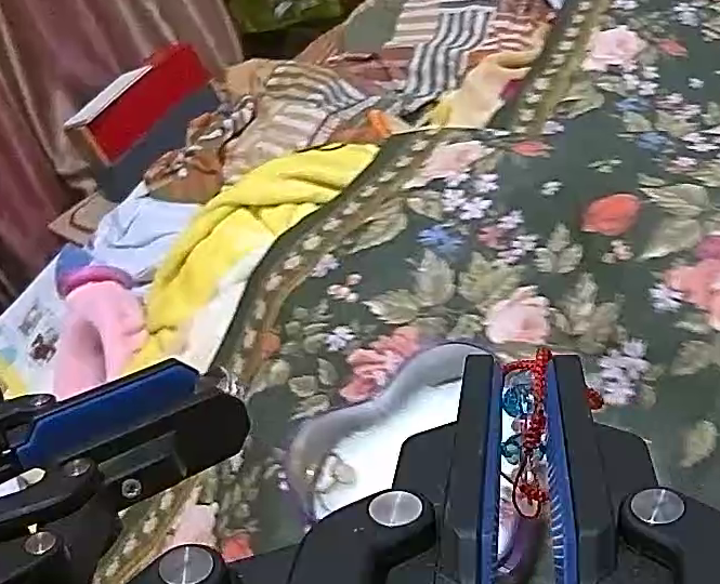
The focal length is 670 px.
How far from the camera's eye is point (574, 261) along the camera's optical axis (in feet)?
1.030

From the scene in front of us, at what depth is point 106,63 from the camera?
171.1 centimetres

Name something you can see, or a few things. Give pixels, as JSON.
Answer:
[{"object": "red cord bracelet", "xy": [524, 434]}]

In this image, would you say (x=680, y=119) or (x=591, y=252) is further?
(x=680, y=119)

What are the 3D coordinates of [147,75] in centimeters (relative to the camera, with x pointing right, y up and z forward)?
(-41.5, 39.0, 117.6)

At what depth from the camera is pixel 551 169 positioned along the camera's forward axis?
1.191 feet

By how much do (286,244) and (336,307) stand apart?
8.8 cm

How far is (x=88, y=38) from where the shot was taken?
5.421 feet

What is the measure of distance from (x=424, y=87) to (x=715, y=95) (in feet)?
1.886

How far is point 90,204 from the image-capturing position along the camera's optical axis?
130.4 centimetres

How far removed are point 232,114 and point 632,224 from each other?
2.829ft

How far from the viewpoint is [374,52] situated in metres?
1.083

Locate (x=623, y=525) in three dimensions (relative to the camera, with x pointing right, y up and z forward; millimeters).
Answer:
(31, -30, 75)

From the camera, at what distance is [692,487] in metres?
0.227

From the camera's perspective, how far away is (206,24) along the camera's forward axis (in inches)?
69.17

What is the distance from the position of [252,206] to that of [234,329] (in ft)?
0.573

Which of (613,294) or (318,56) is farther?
(318,56)

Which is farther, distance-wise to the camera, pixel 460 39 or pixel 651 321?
pixel 460 39
